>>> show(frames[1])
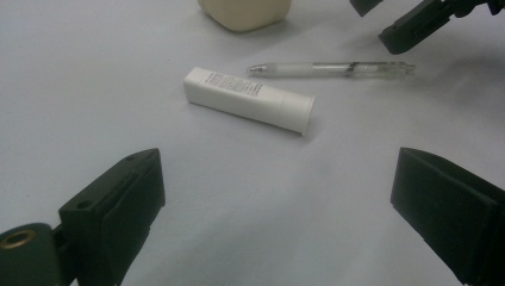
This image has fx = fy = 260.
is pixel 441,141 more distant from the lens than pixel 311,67 No
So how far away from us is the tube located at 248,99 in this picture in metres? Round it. 0.17 meters
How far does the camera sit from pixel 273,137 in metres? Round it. 0.17 meters
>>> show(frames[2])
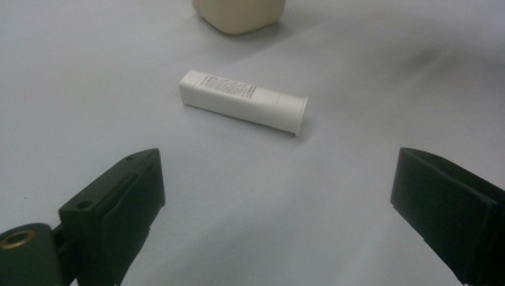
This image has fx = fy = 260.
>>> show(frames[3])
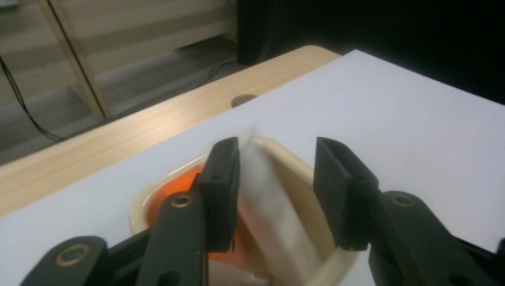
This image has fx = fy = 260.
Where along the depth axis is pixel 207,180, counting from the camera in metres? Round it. 0.07 meters
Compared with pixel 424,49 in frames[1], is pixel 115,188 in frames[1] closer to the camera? Yes
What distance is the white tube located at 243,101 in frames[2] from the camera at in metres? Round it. 0.17 meters
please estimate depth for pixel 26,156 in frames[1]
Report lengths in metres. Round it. 0.15 meters
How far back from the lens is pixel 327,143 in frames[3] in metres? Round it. 0.10 meters
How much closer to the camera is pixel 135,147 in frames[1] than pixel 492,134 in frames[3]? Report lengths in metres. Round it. 0.15 meters
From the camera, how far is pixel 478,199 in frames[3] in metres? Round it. 0.24 meters
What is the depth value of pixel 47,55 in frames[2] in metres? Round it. 0.22 meters
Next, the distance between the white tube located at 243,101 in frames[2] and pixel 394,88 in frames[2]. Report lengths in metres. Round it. 0.14 meters
